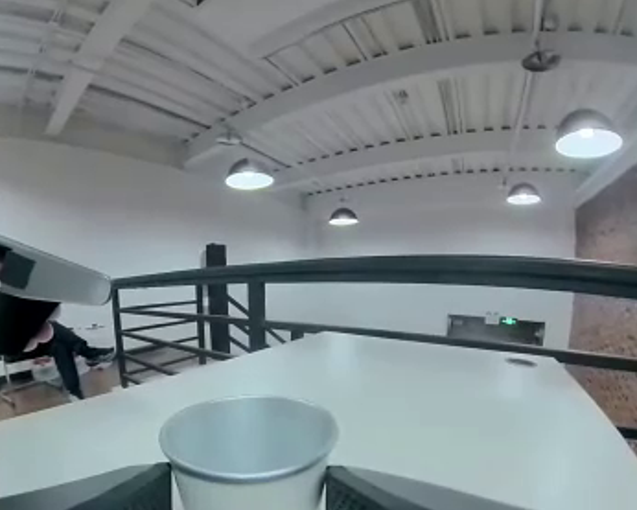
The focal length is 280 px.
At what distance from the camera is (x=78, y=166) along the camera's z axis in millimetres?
2631

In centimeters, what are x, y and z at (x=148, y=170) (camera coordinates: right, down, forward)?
(-226.6, -130.4, 347.8)

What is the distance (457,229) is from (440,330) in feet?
6.458

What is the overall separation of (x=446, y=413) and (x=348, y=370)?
0.191 metres

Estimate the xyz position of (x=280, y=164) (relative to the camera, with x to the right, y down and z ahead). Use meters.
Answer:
(-0.650, -1.688, 5.268)

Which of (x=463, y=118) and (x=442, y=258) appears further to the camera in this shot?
(x=463, y=118)

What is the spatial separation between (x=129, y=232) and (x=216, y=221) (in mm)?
1531

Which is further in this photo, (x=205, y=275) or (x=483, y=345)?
(x=205, y=275)

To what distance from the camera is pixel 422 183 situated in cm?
588.9

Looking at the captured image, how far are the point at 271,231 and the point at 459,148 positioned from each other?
11.691 ft

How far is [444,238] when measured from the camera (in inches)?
221.74

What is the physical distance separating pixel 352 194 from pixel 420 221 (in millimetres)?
1598

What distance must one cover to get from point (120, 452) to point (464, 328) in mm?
6208

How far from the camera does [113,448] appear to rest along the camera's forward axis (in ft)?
0.557

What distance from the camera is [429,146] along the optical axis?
4322 millimetres

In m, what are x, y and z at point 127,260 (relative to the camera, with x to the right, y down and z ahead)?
(-2.429, -0.044, 3.104)

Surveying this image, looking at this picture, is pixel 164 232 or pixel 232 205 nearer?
pixel 164 232

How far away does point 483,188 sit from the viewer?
5.372 metres

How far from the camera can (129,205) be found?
125.77 inches

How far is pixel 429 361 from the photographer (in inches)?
20.77

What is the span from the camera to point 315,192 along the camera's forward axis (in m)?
6.906

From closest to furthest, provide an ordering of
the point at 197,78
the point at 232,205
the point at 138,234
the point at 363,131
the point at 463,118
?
1. the point at 197,78
2. the point at 138,234
3. the point at 463,118
4. the point at 363,131
5. the point at 232,205

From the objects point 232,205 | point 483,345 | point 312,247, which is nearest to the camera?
point 483,345
